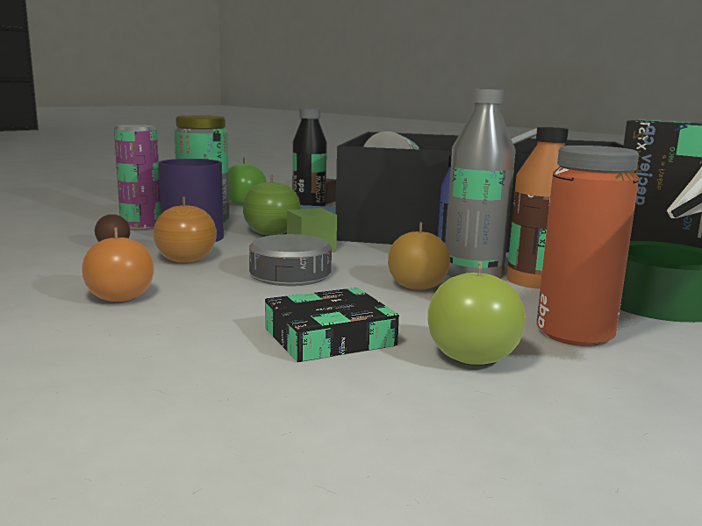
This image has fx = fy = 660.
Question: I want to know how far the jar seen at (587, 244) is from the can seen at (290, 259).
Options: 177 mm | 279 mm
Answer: 279 mm

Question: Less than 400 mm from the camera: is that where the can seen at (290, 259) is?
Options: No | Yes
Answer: No

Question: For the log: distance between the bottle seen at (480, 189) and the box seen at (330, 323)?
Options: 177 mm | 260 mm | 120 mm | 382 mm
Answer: 260 mm

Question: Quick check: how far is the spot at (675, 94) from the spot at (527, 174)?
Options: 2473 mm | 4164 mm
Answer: 2473 mm

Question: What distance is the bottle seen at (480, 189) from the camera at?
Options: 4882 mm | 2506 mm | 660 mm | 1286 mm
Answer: 660 mm

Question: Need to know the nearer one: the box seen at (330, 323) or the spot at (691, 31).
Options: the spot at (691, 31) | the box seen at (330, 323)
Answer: the box seen at (330, 323)

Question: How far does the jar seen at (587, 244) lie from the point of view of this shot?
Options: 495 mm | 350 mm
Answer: 495 mm

